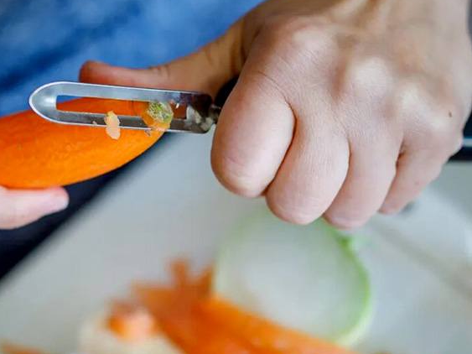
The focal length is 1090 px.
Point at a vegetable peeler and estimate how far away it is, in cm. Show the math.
Location: (178, 100)
Edges: (29, 98), (219, 111)
Size in pixels = √((219 - 29)² + (111 - 98)²) = 190 px
Physical size ≈ 7.2 cm
Depth = focal length · physical size / size in pixels = 1090 · 7.2 / 190 = 41.3 cm
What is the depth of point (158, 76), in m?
0.46
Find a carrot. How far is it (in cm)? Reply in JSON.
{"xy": [45, 148], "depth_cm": 43.3}
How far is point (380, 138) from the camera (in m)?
0.42
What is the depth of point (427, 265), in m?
0.57
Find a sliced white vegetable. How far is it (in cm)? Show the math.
Location: (296, 277)
Edges: (224, 243), (371, 312)
Size in pixels = √((371 - 224)² + (312 - 243)²) = 162 px
Physical size ≈ 8.5 cm
Depth = focal length · physical size / size in pixels = 1090 · 8.5 / 162 = 57.2 cm
